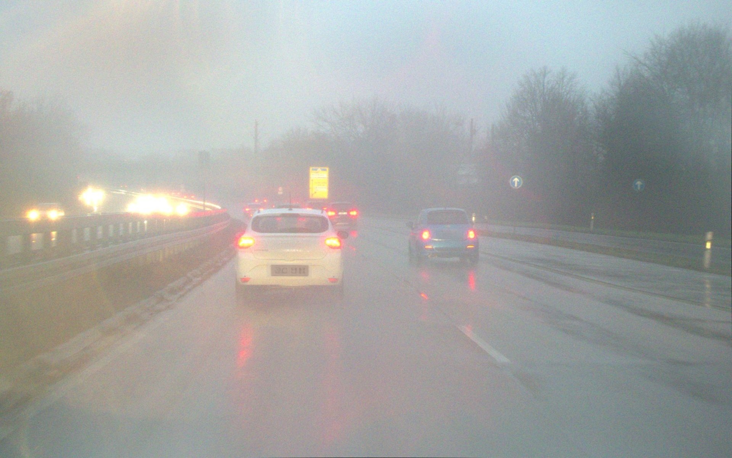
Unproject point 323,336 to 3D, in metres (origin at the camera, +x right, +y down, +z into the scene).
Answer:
(-0.59, 1.65, 19.46)

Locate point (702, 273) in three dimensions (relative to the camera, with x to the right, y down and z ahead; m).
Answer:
(8.42, 1.20, 32.42)

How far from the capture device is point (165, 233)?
1205 inches

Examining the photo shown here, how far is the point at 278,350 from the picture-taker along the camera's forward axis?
63.8ft

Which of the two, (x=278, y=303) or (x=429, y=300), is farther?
(x=429, y=300)

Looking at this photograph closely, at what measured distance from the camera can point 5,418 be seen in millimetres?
9361

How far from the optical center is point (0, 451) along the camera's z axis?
8333 mm

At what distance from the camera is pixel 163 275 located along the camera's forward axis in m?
26.0

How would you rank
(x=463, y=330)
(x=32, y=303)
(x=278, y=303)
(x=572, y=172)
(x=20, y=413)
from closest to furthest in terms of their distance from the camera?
(x=20, y=413) < (x=32, y=303) < (x=278, y=303) < (x=463, y=330) < (x=572, y=172)

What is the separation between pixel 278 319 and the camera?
1946 cm

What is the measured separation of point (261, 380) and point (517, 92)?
45.3 metres

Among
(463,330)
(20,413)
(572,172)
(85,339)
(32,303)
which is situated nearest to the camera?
(20,413)

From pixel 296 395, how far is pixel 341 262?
6.78 ft

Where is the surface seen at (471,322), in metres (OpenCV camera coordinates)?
(2.72, 2.45, 32.84)

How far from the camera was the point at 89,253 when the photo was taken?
2093 cm

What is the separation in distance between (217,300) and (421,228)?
14005 millimetres

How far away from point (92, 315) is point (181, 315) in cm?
222

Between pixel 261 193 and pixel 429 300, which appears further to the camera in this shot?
pixel 429 300

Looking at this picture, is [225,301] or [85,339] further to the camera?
[225,301]

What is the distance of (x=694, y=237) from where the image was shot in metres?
32.4

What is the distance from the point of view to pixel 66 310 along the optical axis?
17.9m

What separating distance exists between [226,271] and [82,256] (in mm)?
2280

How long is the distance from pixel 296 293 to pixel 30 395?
907 cm
